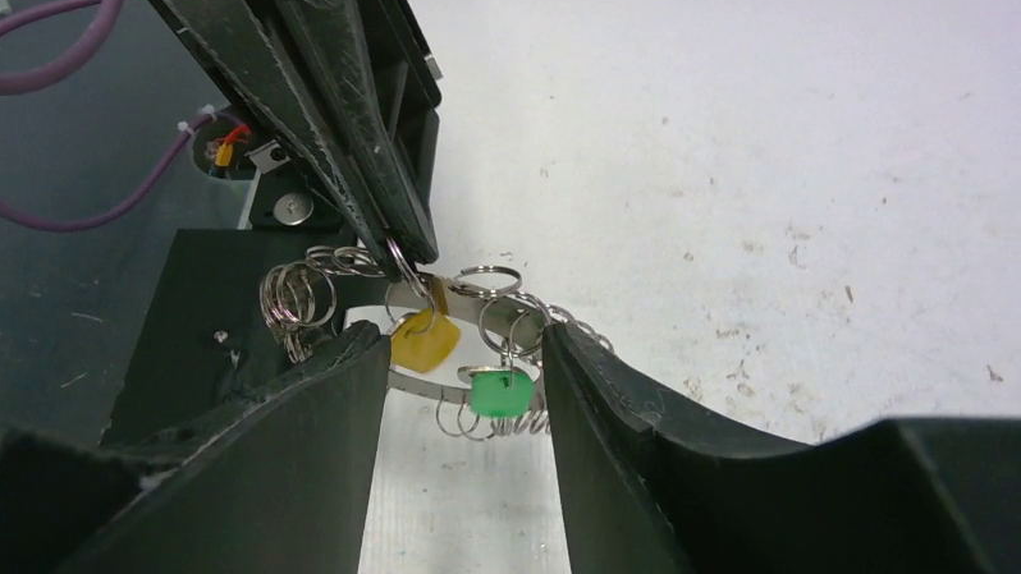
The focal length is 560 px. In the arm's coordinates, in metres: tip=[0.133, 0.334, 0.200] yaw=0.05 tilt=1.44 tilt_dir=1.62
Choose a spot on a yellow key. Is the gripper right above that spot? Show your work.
Yellow key: pixel (424, 343)
Spot straight below the gripper: (476, 486)
Offset right in the image ~ -0.013 m
Offset up in the image ~ 0.006 m
Image right, in the arm's axes = (cos(yaw), sin(yaw)) = (cos(0.05), sin(0.05)) = (0.999, 0.050)
Image up, in the arm's axes = (-sin(yaw), cos(yaw)) = (-0.050, 0.999)
Move = offset right * image right + offset up * image up = -0.013 * (0.999, 0.050) + 0.006 * (-0.050, 0.999) = (-0.013, 0.005) m
Goal = tip + move = (0.133, 0.334) + (-0.013, 0.005) = (0.120, 0.339) m
Length of the move = sqrt((-0.013)**2 + 0.005**2) = 0.014 m
Lined up (within 0.02 m)? 0.014 < 0.02, so yes
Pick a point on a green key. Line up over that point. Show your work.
Green key: pixel (503, 389)
Spot straight below the gripper: (476, 486)
Offset right in the image ~ 0.011 m
Offset up in the image ~ -0.007 m, after correcting for the viewing angle (in raw pixels, the point is above the landing spot)
Image right, in the arm's axes = (cos(yaw), sin(yaw)) = (cos(0.05), sin(0.05)) = (0.999, 0.050)
Image up, in the arm's axes = (-sin(yaw), cos(yaw)) = (-0.050, 0.999)
Move = offset right * image right + offset up * image up = 0.011 * (0.999, 0.050) + (-0.007) * (-0.050, 0.999) = (0.011, -0.006) m
Goal = tip + move = (0.133, 0.334) + (0.011, -0.006) = (0.144, 0.328) m
Length of the move = sqrt(0.011**2 + (-0.006)**2) = 0.013 m
Lined up to begin with (within 0.02 m)? 0.013 < 0.02, so yes
